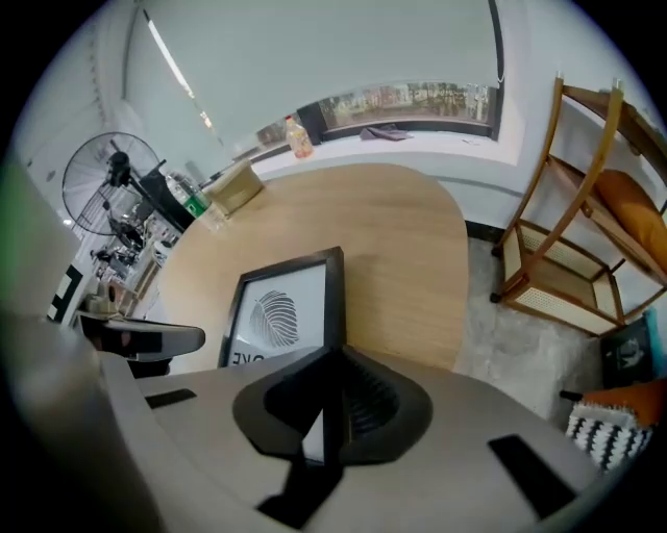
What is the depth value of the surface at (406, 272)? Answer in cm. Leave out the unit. 14.8
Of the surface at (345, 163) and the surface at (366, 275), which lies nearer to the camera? surface at (366, 275)
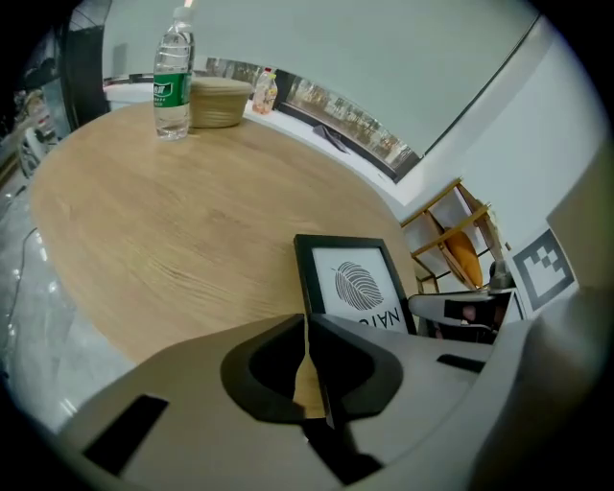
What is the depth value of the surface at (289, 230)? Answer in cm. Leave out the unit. 18.8
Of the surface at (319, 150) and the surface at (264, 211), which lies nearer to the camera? surface at (264, 211)
